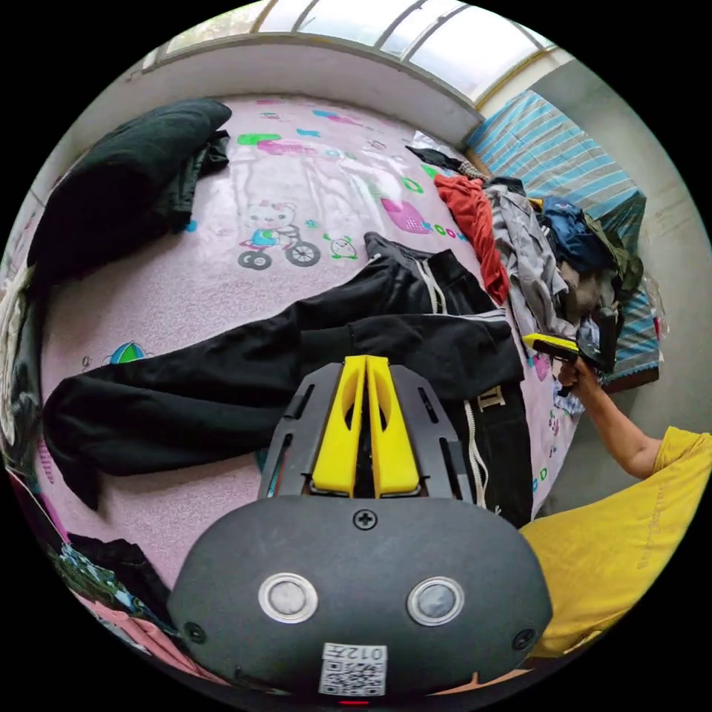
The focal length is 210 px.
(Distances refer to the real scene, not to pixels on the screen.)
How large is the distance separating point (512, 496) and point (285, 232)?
0.731 meters

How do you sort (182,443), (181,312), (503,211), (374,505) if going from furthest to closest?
(503,211) > (181,312) > (182,443) > (374,505)

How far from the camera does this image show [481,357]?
1.170 feet

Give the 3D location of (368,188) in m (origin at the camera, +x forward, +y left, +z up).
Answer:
(0.432, -0.024, 0.448)

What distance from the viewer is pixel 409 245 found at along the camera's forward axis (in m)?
0.420

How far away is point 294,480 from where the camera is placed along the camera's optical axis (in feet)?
0.200

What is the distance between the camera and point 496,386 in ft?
1.216

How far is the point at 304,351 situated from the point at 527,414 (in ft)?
2.020

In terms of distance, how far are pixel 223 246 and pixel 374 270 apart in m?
0.249

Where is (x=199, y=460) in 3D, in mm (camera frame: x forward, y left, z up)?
(180, 182, -111)

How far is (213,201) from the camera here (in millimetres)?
272

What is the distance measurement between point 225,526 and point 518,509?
615mm

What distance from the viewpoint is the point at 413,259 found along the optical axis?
387 millimetres

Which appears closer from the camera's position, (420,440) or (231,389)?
(420,440)

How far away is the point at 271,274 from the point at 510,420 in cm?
55.7

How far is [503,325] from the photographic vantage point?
1.315ft

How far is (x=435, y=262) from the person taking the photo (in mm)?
390

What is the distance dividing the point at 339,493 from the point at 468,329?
0.357 m

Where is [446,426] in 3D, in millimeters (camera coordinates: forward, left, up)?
(79, -36, -26)

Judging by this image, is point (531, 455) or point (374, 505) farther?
point (531, 455)

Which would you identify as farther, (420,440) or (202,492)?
(202,492)

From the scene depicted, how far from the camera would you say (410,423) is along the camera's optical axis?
8.1cm

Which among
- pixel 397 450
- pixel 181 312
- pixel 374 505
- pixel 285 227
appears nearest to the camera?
pixel 374 505
